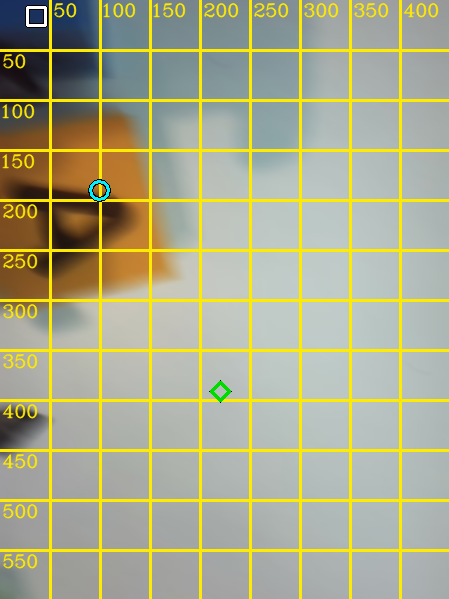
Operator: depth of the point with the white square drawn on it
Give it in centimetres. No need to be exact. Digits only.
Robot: 12
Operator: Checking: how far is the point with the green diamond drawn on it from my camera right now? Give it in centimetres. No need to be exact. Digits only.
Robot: 21
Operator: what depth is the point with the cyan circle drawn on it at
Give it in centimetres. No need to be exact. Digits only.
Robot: 14
